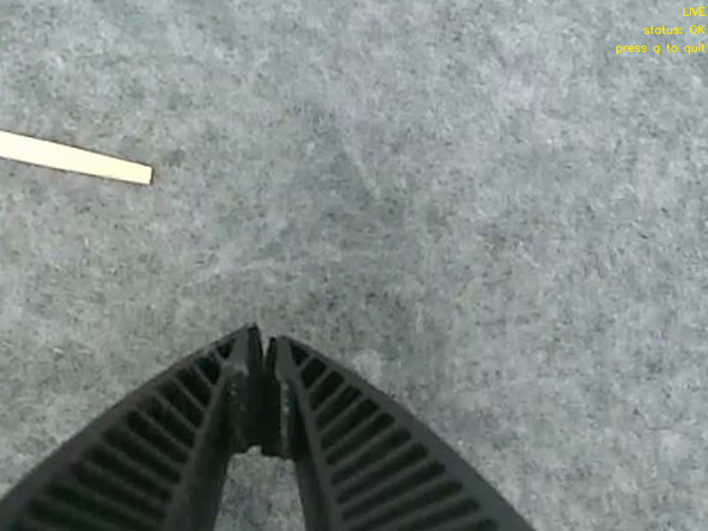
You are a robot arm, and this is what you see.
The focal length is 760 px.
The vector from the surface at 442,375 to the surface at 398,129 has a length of 69 mm.
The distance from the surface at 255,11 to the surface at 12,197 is 83 mm.
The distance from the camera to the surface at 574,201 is 236 mm.
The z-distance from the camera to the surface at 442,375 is 200 mm.
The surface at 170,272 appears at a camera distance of 176 mm.
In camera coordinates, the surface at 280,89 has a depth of 202 mm.
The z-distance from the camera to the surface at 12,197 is 167 mm.
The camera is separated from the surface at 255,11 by 206 mm.
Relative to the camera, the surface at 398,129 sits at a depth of 215 mm.
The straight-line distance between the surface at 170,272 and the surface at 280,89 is 60 mm.
